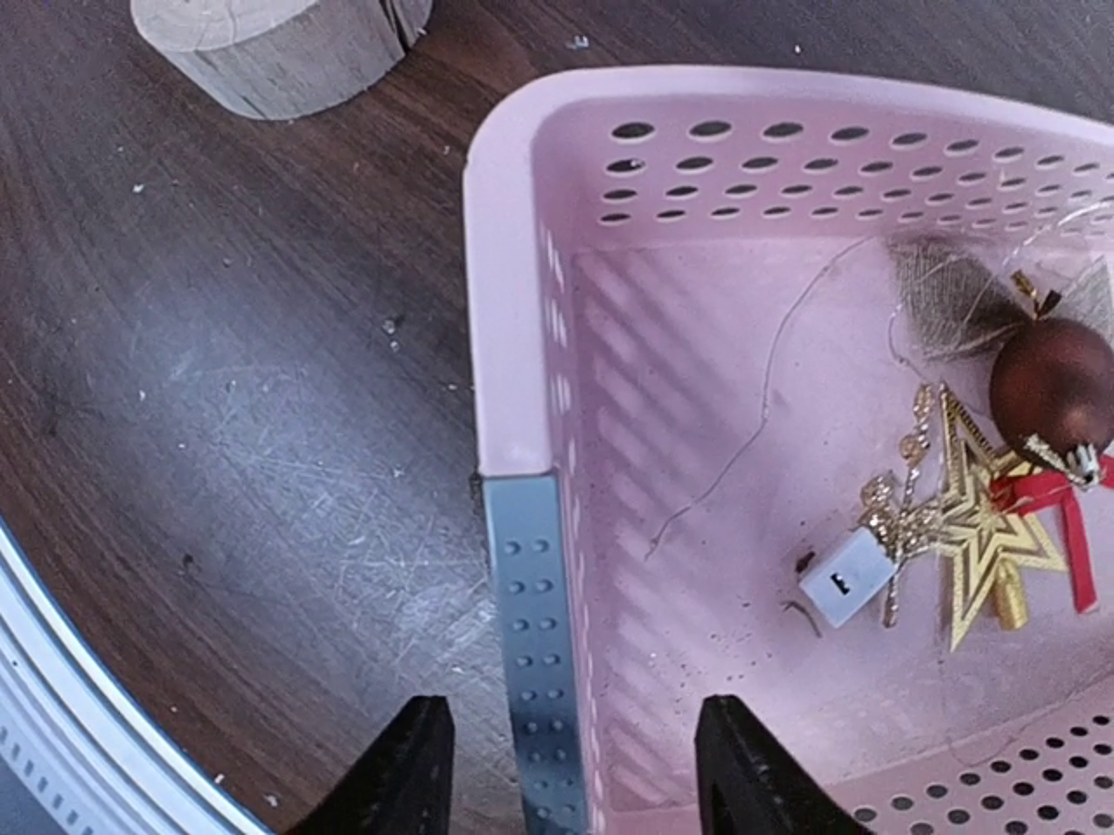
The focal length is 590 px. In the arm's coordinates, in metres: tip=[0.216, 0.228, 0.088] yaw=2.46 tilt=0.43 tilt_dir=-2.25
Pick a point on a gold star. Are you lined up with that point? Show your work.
Gold star: pixel (987, 543)
Spot straight below the gripper: (575, 729)
Error right in the image ≈ 0.144 m
Error up in the image ≈ 0.008 m
Image right, in the arm's axes = (cos(yaw), sin(yaw)) = (cos(2.46), sin(2.46)) = (-0.777, 0.630)
Image up, in the arm's axes = (-sin(yaw), cos(yaw)) = (-0.630, -0.777)
Move = error right × image right + error up × image up = 0.144 × (-0.777, 0.630) + 0.008 × (-0.630, -0.777) = (-0.117, 0.085) m
Goal = tip + move = (0.216, 0.228) + (-0.117, 0.085) = (0.099, 0.313) m
Length of the move = √((-0.117)² + 0.085²) = 0.145 m
Lined up (within 0.02 m)? 0.145 ≥ 0.02, so no
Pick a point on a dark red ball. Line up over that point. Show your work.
Dark red ball: pixel (1053, 373)
Spot straight below the gripper: (575, 729)
Error right in the image ≈ 0.141 m
Error up in the image ≈ 0.064 m
Image right, in the arm's axes = (cos(yaw), sin(yaw)) = (cos(2.46), sin(2.46)) = (-0.777, 0.630)
Image up, in the arm's axes = (-sin(yaw), cos(yaw)) = (-0.630, -0.777)
Move = error right × image right + error up × image up = 0.141 × (-0.777, 0.630) + 0.064 × (-0.630, -0.777) = (-0.150, 0.039) m
Goal = tip + move = (0.216, 0.228) + (-0.150, 0.039) = (0.066, 0.267) m
Length of the move = √((-0.150)² + 0.039²) = 0.155 m
Lined up to begin with (within 0.02 m)? 0.155 ≥ 0.02, so no
